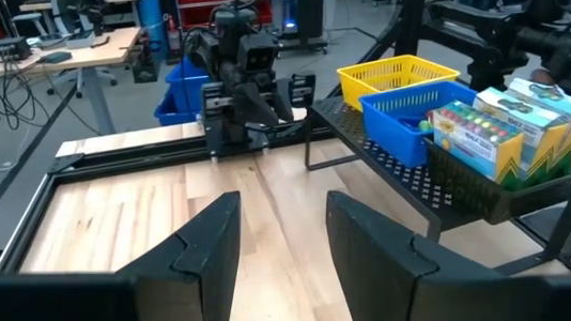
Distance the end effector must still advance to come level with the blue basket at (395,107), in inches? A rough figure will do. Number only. 15
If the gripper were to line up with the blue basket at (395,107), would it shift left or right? right
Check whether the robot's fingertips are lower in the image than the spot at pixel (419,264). no
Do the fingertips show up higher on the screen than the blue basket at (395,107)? no
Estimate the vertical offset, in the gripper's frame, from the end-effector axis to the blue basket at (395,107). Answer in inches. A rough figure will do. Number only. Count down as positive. 2
